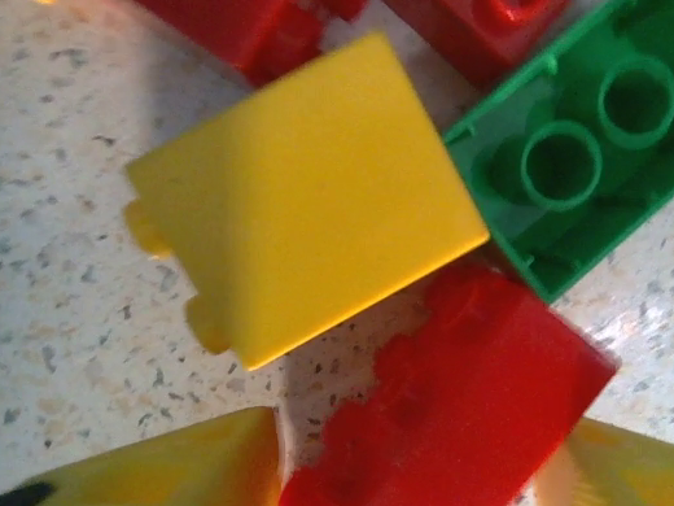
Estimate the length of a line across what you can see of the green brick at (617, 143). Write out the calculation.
Physical span ≈ 3.2 cm
Endpoints: (540, 53), (665, 200)
Span in the image = √((665 − 540)² + (200 − 53)²) = 193 px
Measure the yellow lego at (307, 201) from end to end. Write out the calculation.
Physical span ≈ 3.7 cm
Endpoints: (186, 269), (436, 131)
Span in the image = √((436 − 186)² + (269 − 131)²) = 286 px
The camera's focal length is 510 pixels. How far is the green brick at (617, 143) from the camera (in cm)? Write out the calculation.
Depth = focal length × physical span / span in the image = 510 × 3.2 / 193 = 8.5 cm
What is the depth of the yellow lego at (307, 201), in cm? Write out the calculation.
Depth = focal length × physical span / span in the image = 510 × 3.7 / 286 = 6.6 cm
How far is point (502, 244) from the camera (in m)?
0.08
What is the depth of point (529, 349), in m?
0.07
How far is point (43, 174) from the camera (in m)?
0.09
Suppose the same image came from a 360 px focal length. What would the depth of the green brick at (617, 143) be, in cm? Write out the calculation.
Depth = focal length × physical span / span in the image = 360 × 3.2 / 193 = 6.0 cm
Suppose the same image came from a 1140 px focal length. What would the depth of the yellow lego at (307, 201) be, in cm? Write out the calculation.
Depth = focal length × physical span / span in the image = 1140 × 3.7 / 286 = 14.7 cm
